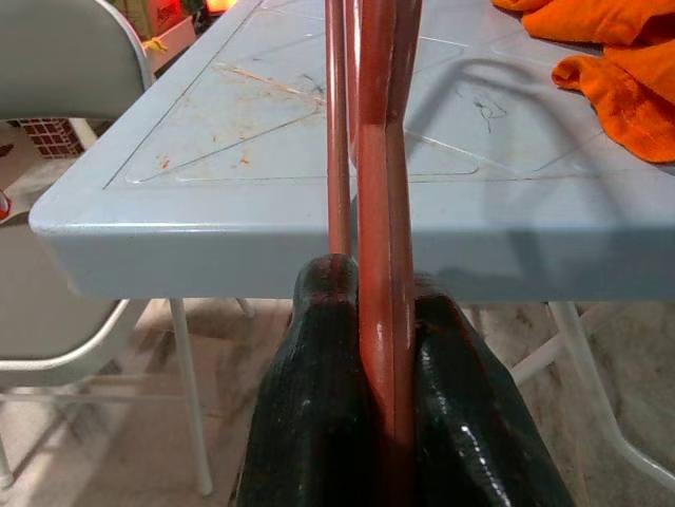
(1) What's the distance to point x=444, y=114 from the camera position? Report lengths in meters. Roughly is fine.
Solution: 0.22 m
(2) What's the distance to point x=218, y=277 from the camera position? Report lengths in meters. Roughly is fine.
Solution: 0.18 m
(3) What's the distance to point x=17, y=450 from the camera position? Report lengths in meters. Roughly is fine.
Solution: 0.89 m
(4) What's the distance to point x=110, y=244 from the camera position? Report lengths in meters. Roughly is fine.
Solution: 0.18 m
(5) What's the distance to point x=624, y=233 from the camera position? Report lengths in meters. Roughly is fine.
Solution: 0.15 m
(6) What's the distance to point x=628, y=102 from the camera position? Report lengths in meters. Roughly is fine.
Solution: 0.20 m
